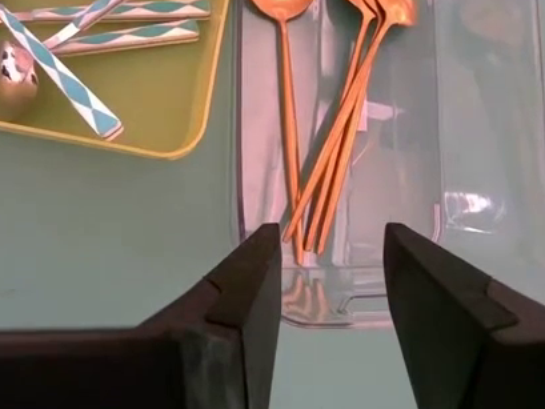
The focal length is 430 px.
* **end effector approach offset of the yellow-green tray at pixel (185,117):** 6.3 inches
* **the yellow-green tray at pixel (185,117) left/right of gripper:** Left
